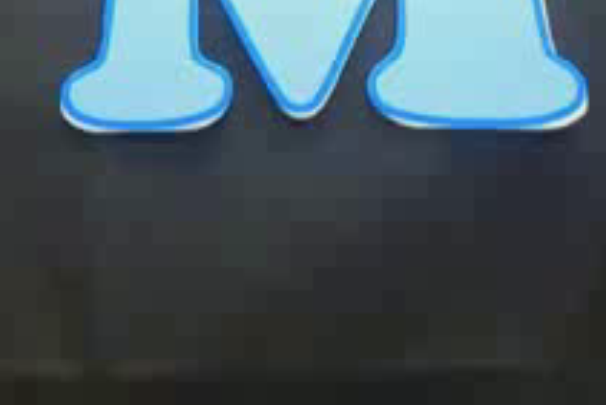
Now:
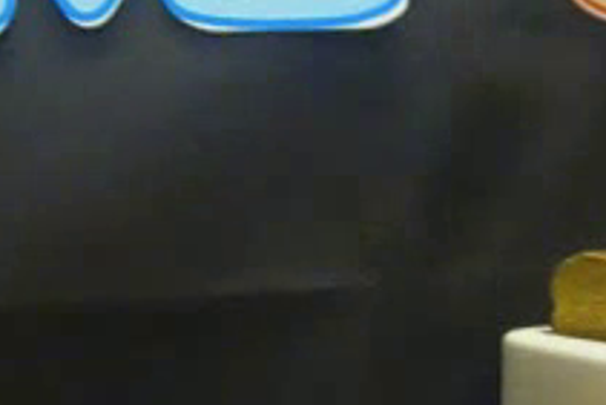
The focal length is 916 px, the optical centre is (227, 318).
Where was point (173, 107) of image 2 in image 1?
[372, 194]
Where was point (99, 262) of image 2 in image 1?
[302, 334]
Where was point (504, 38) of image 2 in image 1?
out of view
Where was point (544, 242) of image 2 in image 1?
out of view
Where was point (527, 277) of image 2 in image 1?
out of view
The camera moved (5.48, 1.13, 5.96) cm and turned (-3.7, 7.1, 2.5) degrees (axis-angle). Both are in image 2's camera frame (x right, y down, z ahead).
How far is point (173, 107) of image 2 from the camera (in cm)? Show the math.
Match in image 1: (372, 194)
Lens distortion: too large to triangulate
Depth ≈ 58.7 cm
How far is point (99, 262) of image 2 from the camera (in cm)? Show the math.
Match in image 1: (302, 334)
Lens distortion: too large to triangulate
Depth ≈ 58.7 cm
